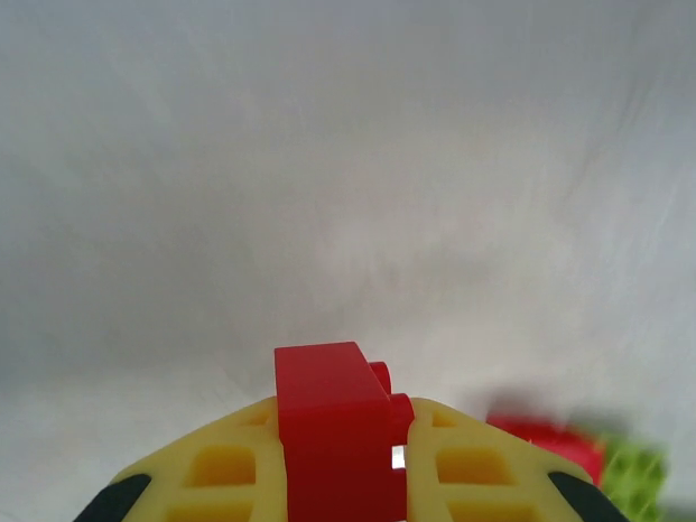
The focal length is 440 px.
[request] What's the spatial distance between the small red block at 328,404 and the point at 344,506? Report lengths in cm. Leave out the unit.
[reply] 1.7
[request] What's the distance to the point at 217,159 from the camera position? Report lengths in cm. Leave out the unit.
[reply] 18.1
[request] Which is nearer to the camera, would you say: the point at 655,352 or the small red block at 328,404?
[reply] small red block at 328,404
